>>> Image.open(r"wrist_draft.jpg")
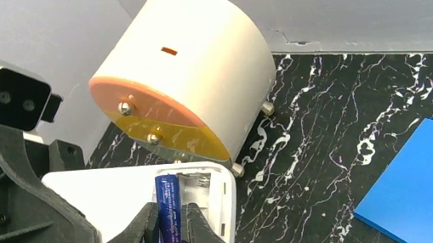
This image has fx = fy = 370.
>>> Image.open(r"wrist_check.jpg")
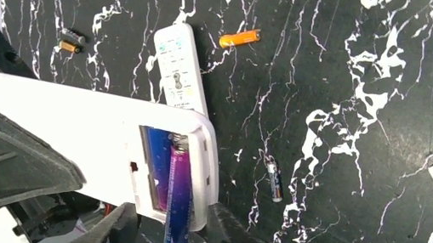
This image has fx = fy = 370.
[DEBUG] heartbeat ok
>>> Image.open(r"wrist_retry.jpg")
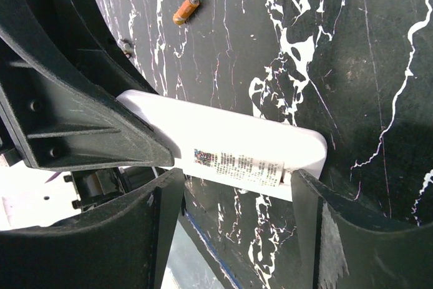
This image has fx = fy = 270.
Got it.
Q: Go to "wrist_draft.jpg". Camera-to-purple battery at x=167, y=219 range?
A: The depth of the purple battery at x=167, y=219 is 144 mm.
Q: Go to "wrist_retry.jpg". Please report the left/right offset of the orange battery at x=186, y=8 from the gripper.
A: Relative to the jaws, the side-to-side position of the orange battery at x=186, y=8 is 45 mm to the left.
